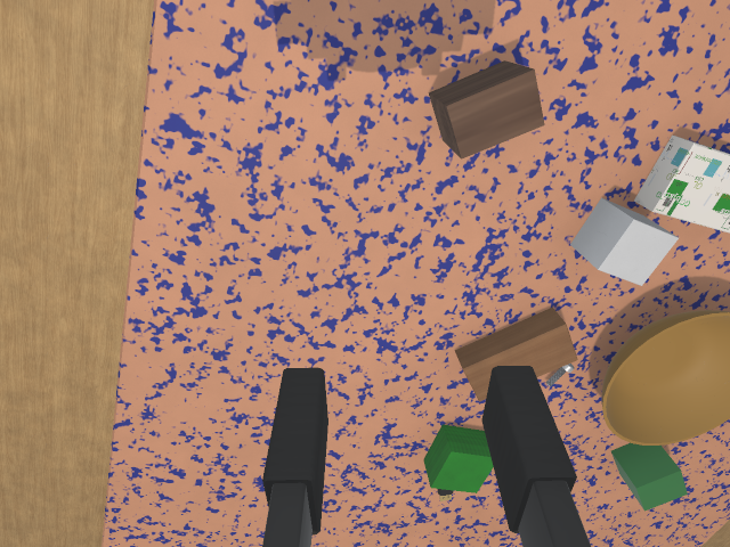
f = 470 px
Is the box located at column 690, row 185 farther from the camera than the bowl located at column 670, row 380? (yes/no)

No.

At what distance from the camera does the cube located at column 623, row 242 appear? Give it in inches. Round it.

13 in.

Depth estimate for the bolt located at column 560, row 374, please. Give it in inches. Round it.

17 in.

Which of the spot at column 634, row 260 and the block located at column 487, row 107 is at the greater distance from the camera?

The spot at column 634, row 260.

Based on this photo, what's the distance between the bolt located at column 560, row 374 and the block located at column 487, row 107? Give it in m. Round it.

0.27 m.

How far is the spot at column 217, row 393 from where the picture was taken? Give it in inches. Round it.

16 in.

